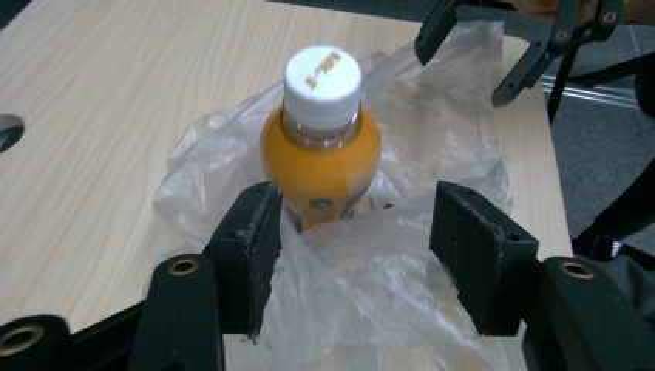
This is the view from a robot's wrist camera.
Q1. please estimate depth for the bottle located at (319, 141)
A1. 5 in

Q2. please estimate depth for the white cap located at (323, 71)
A2. 5 in

Q3. The bottle located at (319, 141) — how wide is it in reality?
A3. 2 in

Q4. The white cap located at (323, 71) width?
A4. 1 in

Q5. What's the distance between the white cap located at (323, 71) and the bottle located at (319, 141)?
A5. 1 in

